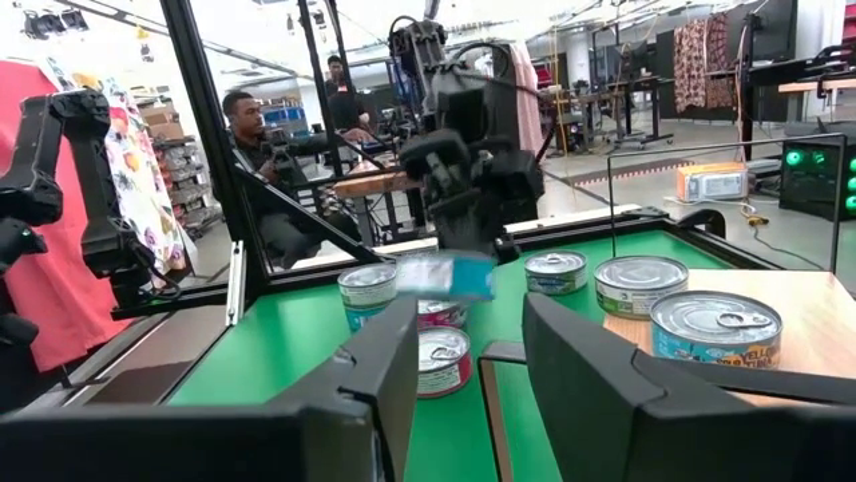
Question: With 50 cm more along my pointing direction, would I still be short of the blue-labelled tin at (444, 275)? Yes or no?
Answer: no

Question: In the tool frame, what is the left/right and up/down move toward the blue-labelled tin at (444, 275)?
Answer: 0.5 cm to the right, 10.7 cm down

